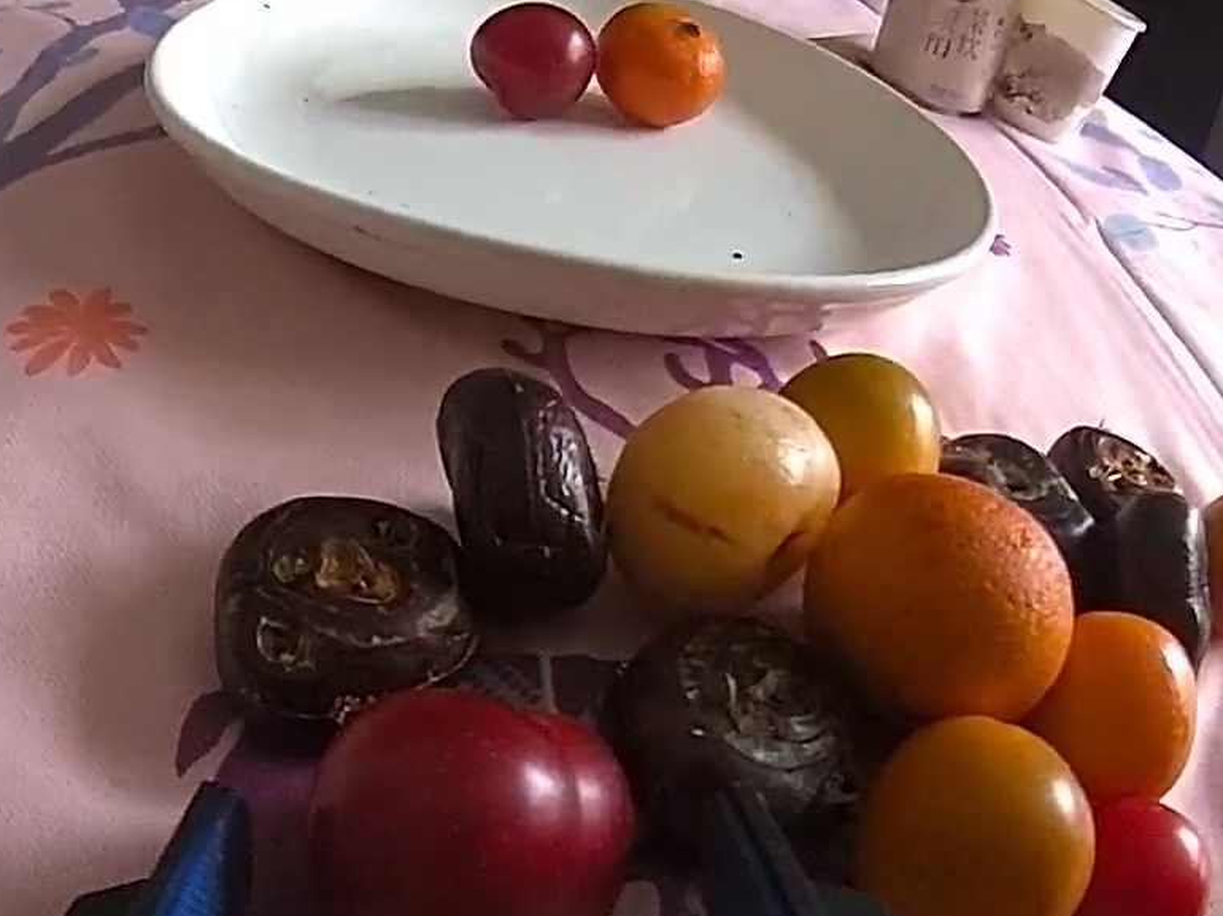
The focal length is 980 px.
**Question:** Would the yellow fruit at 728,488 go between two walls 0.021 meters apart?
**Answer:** no

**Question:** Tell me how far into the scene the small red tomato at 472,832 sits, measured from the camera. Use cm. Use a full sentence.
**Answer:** Seen from the camera, the small red tomato at 472,832 lies at a depth of 10.4 centimeters.

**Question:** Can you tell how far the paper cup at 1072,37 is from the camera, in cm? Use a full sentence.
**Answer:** The estimated depth of the paper cup at 1072,37 from the camera is 36.6 centimeters.

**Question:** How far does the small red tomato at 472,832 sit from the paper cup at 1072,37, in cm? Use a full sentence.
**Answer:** The distance from the paper cup at 1072,37 to the small red tomato at 472,832 is 49.3 centimeters.

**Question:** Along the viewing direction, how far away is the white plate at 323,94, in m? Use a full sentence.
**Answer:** Along the camera's viewing axis, the white plate at 323,94 is 0.296 meters out.

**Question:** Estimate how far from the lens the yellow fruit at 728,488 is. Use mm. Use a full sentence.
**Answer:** From the viewpoint of this photo, the yellow fruit at 728,488 is 147 millimeters away.

